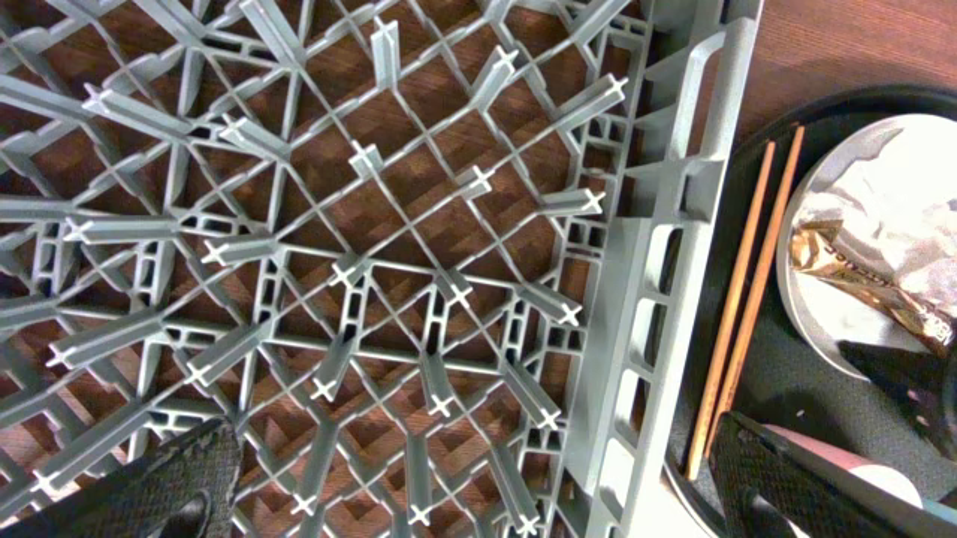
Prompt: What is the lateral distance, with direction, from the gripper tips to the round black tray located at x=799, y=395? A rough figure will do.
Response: 24 cm right

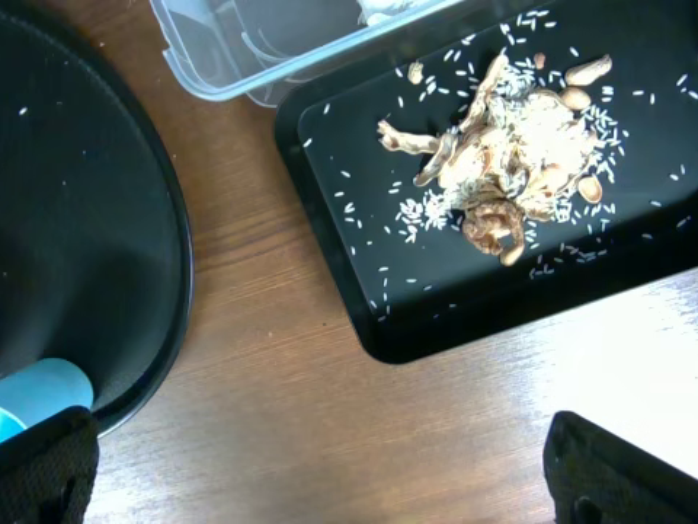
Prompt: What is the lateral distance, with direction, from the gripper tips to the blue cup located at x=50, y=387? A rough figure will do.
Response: 19 cm left

